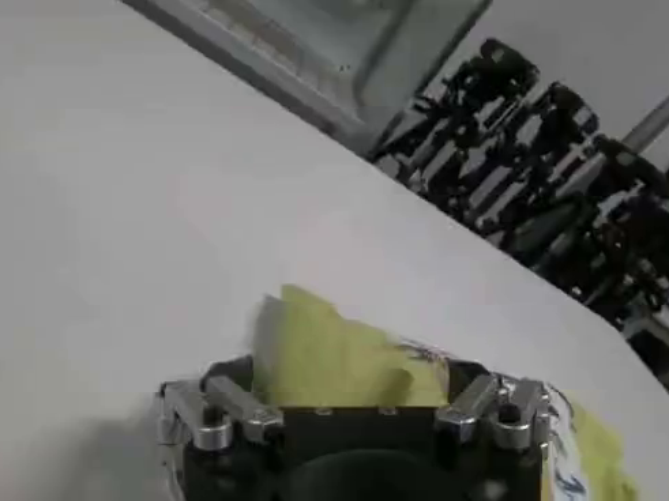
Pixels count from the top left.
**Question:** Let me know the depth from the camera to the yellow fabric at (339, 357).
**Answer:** 0.255 meters.

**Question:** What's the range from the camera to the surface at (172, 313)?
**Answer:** 0.221 meters.

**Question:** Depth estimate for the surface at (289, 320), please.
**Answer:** 0.256 meters.

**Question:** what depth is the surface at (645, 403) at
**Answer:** 0.606 meters.

